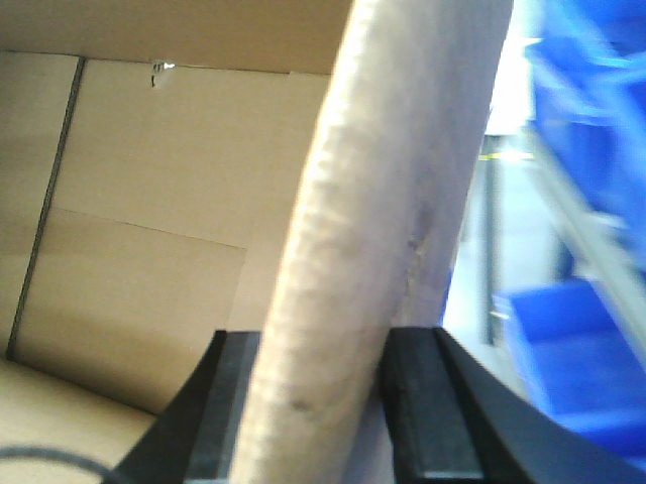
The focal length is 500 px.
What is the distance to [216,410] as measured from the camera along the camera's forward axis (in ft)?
0.272

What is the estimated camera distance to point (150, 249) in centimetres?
37.5

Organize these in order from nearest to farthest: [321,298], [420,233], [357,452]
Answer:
[321,298] → [357,452] → [420,233]

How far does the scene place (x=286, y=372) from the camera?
72 mm

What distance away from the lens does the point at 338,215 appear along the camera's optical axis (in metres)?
0.074

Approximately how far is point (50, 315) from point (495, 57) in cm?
37.8

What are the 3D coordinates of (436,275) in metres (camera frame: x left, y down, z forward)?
(-0.037, 0.016, 0.160)

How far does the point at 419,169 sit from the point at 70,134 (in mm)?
386

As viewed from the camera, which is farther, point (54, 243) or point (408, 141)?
point (54, 243)

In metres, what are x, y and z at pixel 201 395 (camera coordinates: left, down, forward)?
(0.021, 0.030, 0.088)

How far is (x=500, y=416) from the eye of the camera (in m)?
0.076

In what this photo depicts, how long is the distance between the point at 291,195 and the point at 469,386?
0.260 m

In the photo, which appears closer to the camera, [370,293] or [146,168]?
[370,293]

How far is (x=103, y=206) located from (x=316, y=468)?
1.191ft

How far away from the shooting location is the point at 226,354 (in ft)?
0.318

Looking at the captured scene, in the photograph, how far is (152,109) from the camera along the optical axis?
388mm

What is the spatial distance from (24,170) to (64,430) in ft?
0.737

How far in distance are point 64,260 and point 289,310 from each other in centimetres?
38.8

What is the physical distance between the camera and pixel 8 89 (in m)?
0.425

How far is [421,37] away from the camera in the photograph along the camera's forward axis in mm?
88

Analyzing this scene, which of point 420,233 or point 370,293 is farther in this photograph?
point 420,233

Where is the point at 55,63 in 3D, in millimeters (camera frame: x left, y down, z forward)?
(221, -137, 416)

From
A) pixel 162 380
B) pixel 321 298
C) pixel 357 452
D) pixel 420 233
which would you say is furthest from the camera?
pixel 162 380
